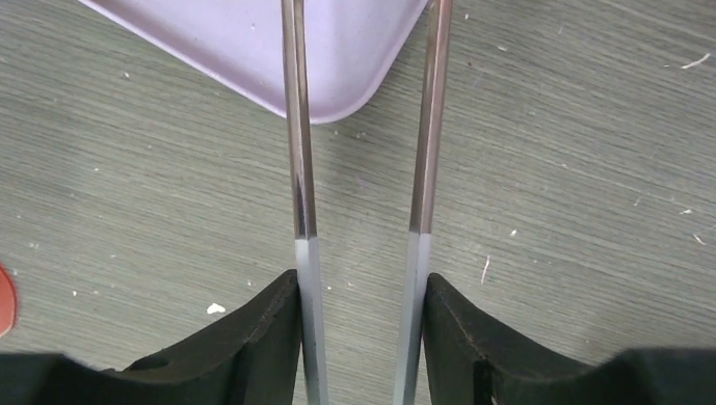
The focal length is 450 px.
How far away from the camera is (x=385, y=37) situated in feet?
0.675

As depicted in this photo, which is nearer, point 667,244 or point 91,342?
point 667,244

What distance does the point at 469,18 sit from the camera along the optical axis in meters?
0.204

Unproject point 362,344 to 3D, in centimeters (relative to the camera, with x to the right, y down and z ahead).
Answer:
(0.3, 8.2, 25.7)

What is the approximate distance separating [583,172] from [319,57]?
0.459ft

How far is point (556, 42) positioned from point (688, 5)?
5.7cm

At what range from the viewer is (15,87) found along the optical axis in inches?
8.98

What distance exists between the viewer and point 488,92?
0.213 m

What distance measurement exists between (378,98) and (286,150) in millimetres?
53

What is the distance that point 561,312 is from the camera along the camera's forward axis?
0.796 ft

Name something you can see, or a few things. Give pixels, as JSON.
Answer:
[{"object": "metal tweezers", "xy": [299, 127]}]

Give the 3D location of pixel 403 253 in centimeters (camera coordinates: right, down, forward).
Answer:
(2.5, 2.8, 23.9)

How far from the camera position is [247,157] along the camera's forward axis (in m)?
0.230

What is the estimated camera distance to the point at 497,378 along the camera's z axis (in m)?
0.060

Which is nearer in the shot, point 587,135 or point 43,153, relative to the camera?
point 587,135

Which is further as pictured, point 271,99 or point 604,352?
point 604,352

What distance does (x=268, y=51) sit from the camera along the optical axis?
0.212m

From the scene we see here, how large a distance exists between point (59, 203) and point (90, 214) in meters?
0.017
